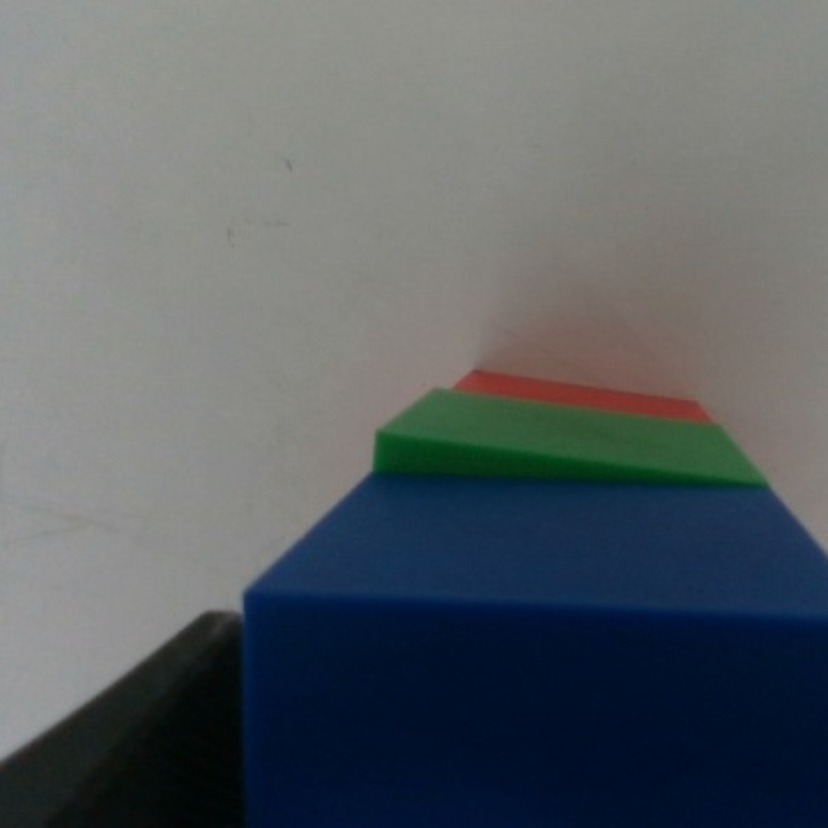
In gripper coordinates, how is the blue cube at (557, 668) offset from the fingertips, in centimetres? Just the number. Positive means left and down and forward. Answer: [0.1, -1.6, -2.0]
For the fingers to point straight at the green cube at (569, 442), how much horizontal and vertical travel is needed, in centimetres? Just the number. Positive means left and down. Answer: [-0.4, -0.9]
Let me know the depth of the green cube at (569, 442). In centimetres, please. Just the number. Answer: 16.5
